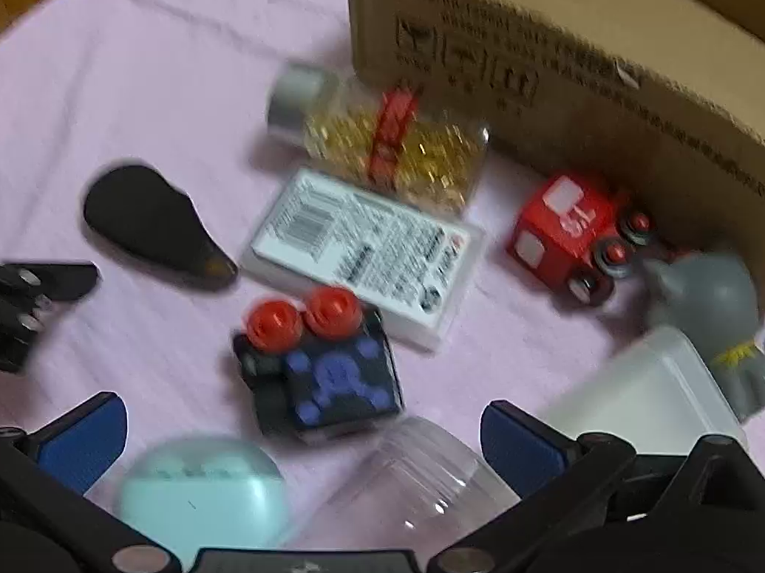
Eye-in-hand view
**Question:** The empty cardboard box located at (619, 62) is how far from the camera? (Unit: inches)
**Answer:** 6.5 in.

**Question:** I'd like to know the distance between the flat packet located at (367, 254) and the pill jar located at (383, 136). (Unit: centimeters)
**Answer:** 4.6 cm.

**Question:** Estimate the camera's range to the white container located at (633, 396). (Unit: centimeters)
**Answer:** 15.1 cm.

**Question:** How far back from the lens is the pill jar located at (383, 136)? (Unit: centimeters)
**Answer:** 20.5 cm.

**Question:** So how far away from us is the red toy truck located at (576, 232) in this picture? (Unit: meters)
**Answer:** 0.192 m.

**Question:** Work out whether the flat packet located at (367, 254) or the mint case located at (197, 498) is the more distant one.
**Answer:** The flat packet.

